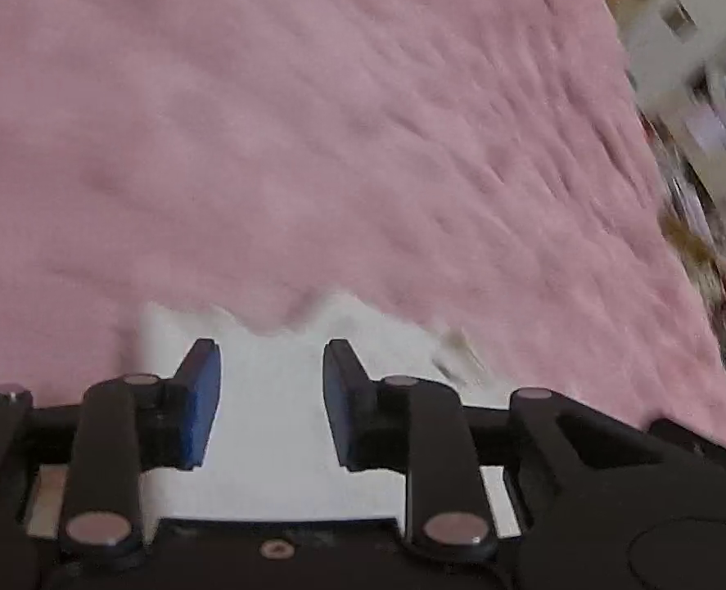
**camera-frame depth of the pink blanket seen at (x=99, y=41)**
277 mm

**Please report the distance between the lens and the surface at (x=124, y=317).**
213 mm

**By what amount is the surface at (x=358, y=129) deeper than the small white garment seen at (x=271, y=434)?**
192 mm

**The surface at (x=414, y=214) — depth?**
414 mm

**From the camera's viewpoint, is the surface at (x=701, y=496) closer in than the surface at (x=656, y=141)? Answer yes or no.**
Yes

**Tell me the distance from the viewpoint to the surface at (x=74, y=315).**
197 mm

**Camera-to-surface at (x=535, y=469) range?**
82 mm

